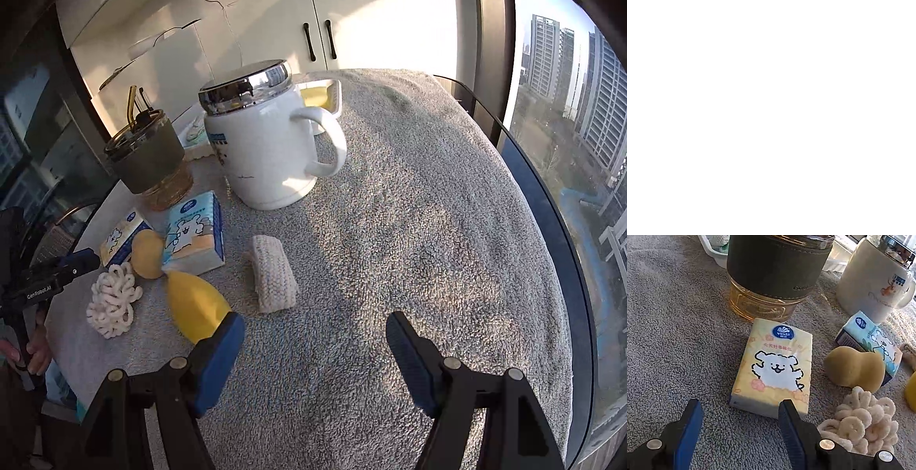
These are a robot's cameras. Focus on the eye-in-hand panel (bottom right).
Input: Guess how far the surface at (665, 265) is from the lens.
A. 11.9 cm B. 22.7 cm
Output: B
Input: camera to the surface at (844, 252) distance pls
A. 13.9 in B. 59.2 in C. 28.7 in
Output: A
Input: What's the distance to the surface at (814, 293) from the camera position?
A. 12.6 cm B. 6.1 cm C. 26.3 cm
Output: C
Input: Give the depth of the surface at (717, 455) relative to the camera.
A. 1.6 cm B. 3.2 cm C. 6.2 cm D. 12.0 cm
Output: D
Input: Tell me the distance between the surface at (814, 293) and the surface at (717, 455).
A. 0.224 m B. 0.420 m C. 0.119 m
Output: A
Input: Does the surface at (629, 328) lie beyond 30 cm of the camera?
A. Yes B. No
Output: B
